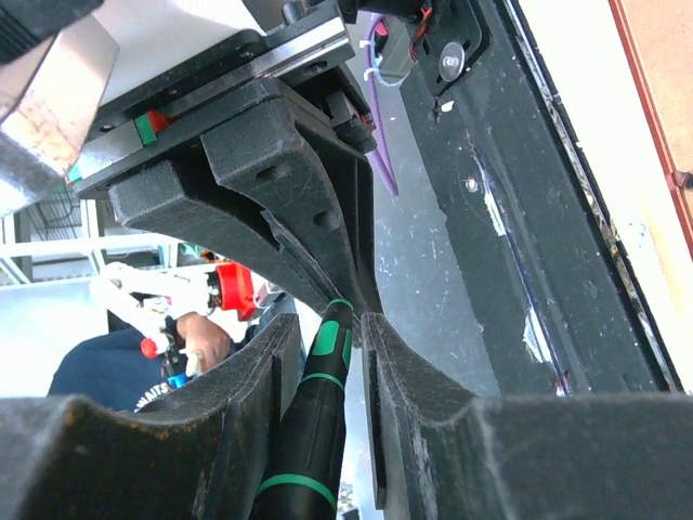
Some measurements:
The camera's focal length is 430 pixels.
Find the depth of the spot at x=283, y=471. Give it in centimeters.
approx. 8.5 centimeters

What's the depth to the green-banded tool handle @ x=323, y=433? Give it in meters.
approx. 0.093 meters

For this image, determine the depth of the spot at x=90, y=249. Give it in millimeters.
approx. 1778 millimeters

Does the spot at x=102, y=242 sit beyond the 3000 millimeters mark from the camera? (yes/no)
no

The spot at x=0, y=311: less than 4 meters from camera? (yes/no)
yes

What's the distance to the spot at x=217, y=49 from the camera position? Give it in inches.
approx. 3.6 inches

